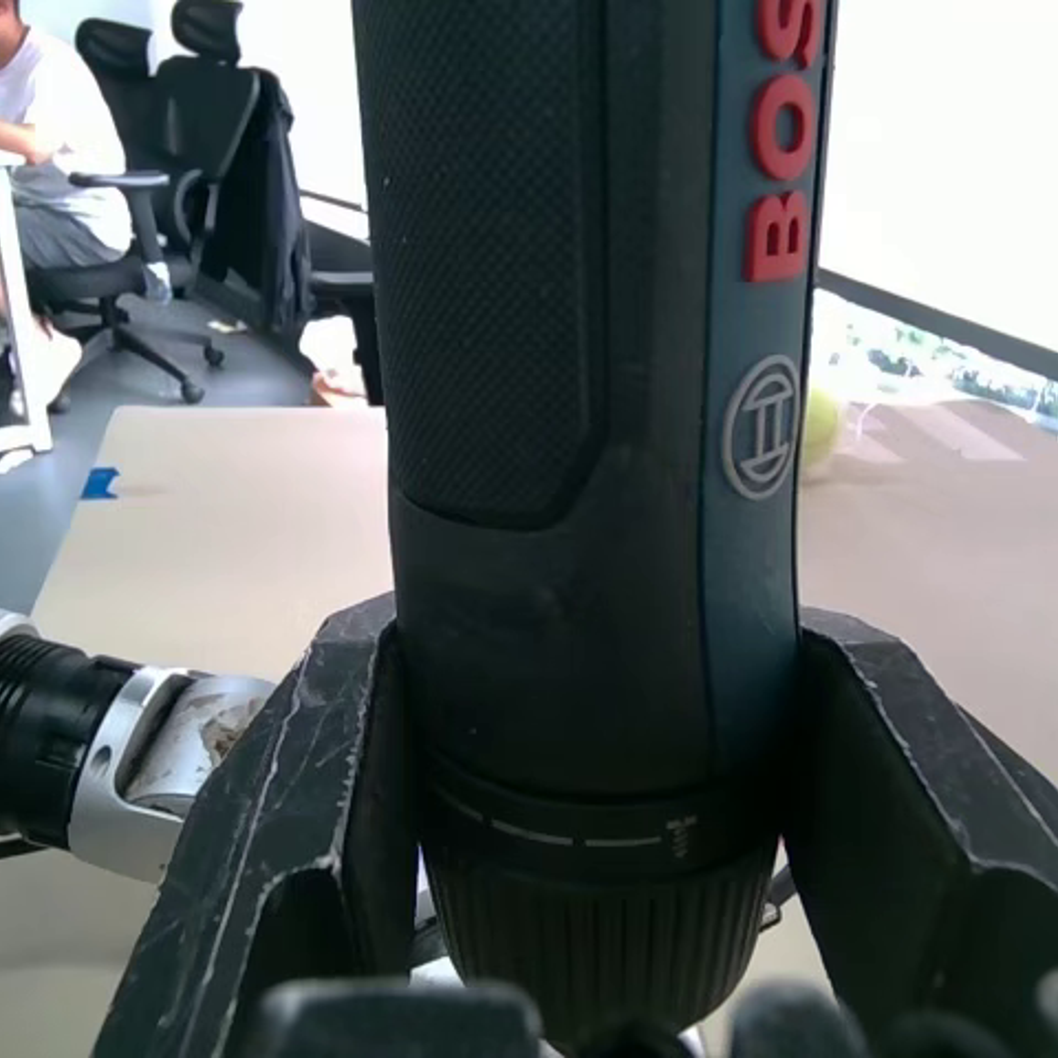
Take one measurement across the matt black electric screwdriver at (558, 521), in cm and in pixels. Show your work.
True size ≈ 3.4 cm
Edge pixels: (393, 521), (794, 521)
Size in the image = 794 - 393 = 401 px
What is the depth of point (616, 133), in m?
0.06
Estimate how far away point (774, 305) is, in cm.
6.4
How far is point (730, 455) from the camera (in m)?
0.07
